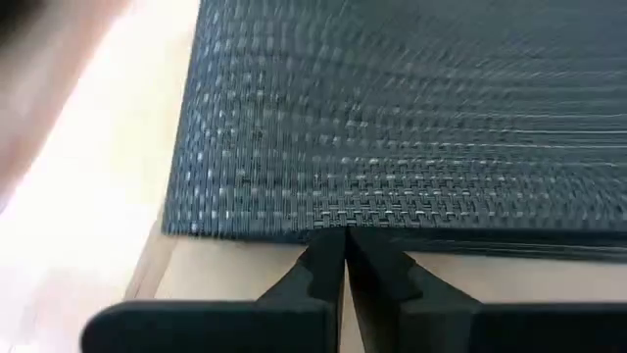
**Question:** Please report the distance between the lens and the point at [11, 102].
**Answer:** Roughly 212 mm.

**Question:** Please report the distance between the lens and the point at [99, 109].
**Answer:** Roughly 199 mm.

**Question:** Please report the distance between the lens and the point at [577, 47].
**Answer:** Roughly 155 mm.

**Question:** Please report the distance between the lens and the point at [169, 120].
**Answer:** Roughly 188 mm.

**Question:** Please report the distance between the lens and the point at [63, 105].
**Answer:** Roughly 205 mm.

